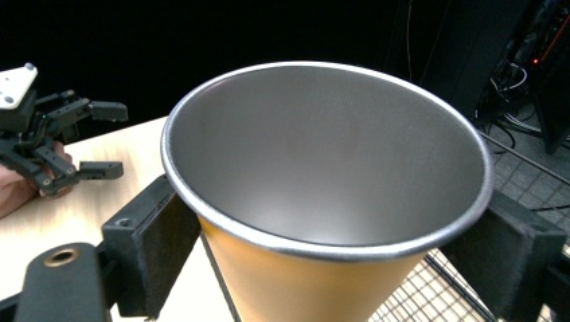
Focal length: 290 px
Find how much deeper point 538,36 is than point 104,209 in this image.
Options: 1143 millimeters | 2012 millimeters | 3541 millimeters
1143 millimeters

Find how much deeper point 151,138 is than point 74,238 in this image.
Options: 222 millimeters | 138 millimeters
138 millimeters

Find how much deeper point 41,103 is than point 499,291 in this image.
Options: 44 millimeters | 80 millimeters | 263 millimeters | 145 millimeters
263 millimeters

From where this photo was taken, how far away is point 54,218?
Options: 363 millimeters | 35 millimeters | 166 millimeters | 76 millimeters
363 millimeters

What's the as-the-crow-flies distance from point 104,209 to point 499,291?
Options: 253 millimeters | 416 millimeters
416 millimeters

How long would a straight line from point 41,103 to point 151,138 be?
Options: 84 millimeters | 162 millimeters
162 millimeters

